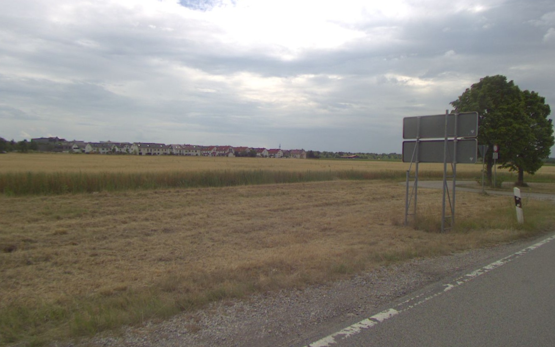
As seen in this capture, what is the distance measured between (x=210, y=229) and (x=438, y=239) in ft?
16.7

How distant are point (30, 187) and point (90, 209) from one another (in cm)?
576

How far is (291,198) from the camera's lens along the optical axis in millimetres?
16849

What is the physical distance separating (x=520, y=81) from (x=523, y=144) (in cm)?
466

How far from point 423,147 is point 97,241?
8.53 metres

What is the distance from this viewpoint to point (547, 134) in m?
35.2

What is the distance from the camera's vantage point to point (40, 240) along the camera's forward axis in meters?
7.93

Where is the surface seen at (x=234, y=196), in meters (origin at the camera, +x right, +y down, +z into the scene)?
(-1.79, 0.94, 17.45)

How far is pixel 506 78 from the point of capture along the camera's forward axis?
32.3 meters

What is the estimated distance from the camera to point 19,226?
9.16 meters

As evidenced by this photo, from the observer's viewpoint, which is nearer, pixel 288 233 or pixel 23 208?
pixel 288 233

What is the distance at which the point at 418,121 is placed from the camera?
11.7 m

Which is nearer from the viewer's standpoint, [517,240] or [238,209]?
[517,240]

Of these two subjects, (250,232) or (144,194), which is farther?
(144,194)

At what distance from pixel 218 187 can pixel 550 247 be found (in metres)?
15.8

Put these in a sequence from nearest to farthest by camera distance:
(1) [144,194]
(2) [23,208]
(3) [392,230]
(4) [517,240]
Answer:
1. (4) [517,240]
2. (3) [392,230]
3. (2) [23,208]
4. (1) [144,194]

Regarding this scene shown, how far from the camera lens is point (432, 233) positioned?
961cm

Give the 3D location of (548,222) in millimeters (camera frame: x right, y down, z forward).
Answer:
(6762, 1179, 10724)

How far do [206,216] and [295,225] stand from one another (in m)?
2.44

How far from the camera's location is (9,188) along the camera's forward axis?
635 inches

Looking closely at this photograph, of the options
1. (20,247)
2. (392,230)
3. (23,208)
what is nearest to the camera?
(20,247)

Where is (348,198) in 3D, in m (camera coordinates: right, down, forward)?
(2.96, 1.01, 17.62)

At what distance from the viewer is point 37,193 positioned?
16.5 m
